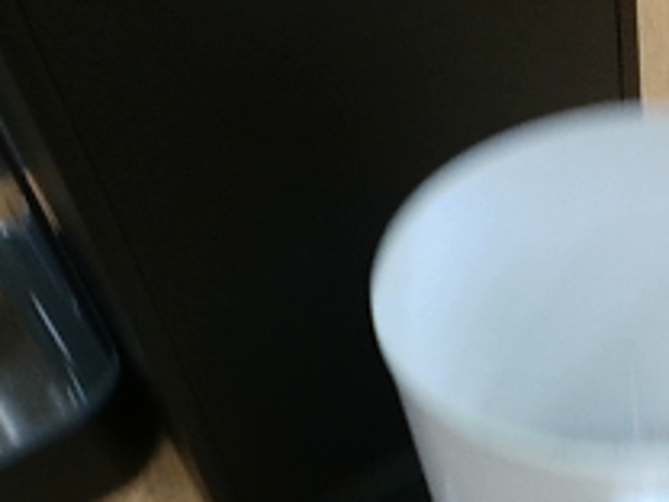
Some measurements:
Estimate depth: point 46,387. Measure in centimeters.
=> 26.0
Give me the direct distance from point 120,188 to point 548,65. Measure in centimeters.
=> 8.7
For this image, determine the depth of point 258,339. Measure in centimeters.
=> 19.5
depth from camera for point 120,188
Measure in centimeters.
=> 16.8
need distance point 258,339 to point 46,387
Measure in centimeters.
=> 9.1
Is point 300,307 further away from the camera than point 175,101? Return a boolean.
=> true
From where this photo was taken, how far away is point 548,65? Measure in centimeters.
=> 19.6
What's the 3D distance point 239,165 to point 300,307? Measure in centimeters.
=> 3.5
